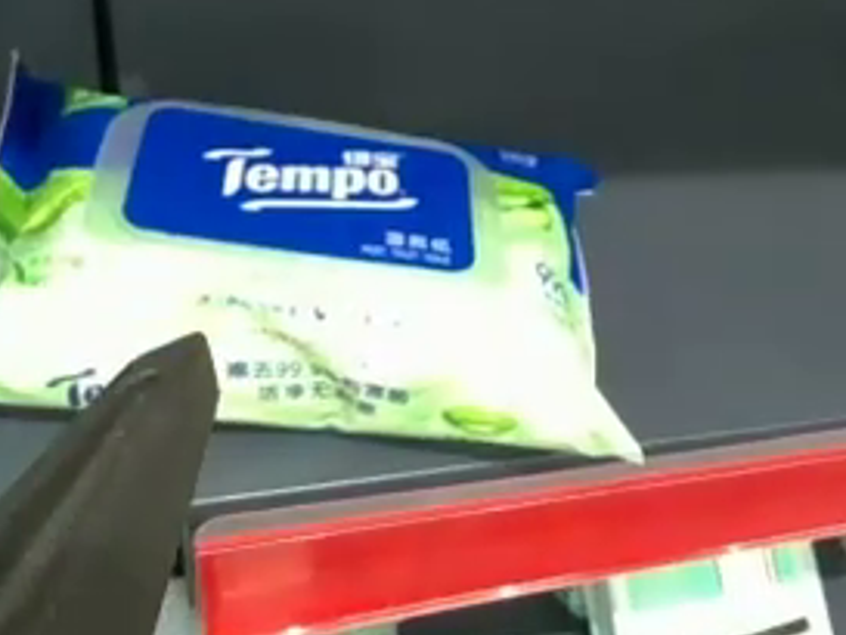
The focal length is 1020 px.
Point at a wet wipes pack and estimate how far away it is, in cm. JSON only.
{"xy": [308, 267], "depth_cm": 27.7}
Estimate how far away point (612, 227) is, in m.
0.409
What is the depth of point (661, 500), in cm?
34.8
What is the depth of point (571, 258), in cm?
34.0
